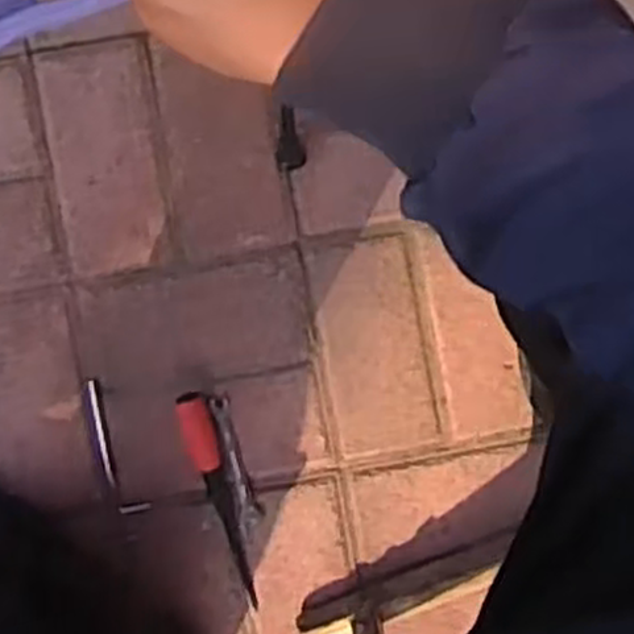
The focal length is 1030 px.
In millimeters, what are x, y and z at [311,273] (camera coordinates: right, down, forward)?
(-5, -38, 901)

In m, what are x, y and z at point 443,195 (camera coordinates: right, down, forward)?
(0.044, -0.042, 0.356)

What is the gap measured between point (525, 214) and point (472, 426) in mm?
578

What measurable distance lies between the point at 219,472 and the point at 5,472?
7.15 inches

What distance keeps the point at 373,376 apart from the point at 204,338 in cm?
15.0

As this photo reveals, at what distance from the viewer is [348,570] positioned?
90.1cm

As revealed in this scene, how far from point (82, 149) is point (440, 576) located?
0.48m

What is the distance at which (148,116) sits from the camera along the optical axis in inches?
34.58

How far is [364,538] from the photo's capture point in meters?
0.90

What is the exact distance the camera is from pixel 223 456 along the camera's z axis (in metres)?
0.89

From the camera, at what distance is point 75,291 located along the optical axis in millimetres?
892

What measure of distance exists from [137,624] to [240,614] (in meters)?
0.09

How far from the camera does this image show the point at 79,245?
888mm

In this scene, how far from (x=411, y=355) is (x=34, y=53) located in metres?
0.42

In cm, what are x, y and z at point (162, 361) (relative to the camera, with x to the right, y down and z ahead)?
(-13.3, 3.9, 89.2)

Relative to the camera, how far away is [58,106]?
2.903 feet

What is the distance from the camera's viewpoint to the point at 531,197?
35.1 centimetres

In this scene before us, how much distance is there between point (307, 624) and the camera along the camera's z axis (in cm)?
88.8
